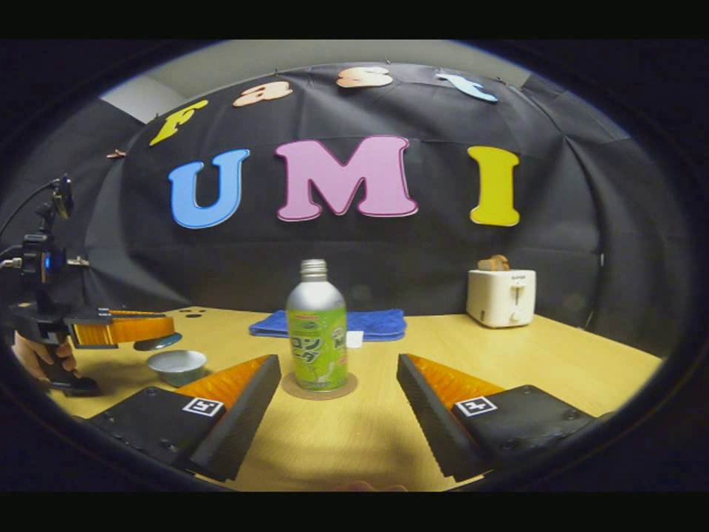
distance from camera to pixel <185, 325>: 18.7 inches
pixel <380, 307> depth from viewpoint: 24.4 inches
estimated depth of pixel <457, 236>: 22.0 inches
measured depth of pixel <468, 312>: 22.4 inches
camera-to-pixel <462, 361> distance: 11.9 inches
